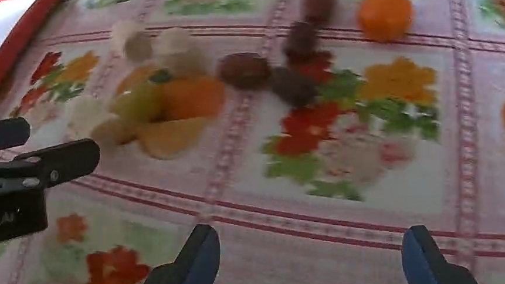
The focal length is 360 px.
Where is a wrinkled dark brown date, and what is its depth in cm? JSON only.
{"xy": [245, 68], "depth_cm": 19.4}
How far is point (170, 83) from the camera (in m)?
0.218
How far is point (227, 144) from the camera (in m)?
0.188
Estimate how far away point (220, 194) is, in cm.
17.3
